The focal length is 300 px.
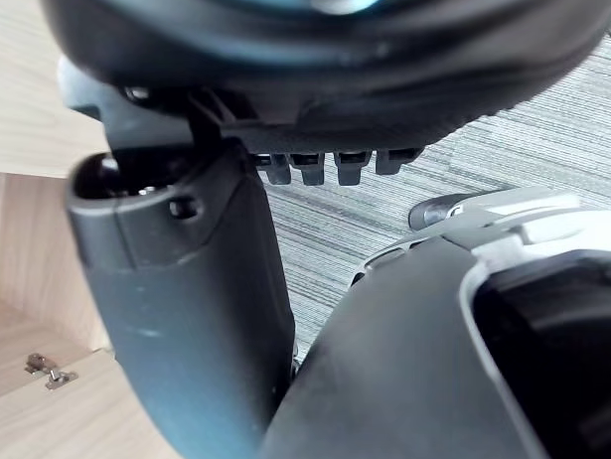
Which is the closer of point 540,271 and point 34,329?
point 540,271

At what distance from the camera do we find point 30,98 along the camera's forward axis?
439 mm

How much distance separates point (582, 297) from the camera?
7.6 cm

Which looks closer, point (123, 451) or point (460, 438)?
point (460, 438)

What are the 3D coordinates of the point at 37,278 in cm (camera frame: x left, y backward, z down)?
(61.0, -69.7, 11.2)

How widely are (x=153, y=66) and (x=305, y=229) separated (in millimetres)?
561

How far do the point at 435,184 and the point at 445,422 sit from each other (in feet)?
1.789

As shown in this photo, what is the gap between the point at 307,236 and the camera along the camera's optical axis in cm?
60.8

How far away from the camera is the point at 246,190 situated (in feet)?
0.199

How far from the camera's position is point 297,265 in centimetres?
61.9

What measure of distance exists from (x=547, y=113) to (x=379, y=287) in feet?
1.930

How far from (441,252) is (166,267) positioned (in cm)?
8.0

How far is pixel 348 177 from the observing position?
133 mm

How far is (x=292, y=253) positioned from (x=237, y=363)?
21.95 inches

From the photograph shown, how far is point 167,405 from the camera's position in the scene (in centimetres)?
6.5

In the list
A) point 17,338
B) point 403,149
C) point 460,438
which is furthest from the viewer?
point 17,338

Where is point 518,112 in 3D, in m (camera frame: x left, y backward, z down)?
(-0.359, -0.496, -0.197)

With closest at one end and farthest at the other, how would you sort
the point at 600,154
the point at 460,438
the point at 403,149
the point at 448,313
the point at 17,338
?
the point at 460,438 < the point at 448,313 < the point at 403,149 < the point at 600,154 < the point at 17,338

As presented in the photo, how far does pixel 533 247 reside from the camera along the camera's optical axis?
98 mm

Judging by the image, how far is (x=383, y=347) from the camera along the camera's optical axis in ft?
0.213

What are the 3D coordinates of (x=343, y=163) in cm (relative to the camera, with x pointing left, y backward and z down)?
(-1.4, -11.0, -2.4)

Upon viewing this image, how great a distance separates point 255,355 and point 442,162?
0.554 metres

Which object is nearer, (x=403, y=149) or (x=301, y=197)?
(x=403, y=149)
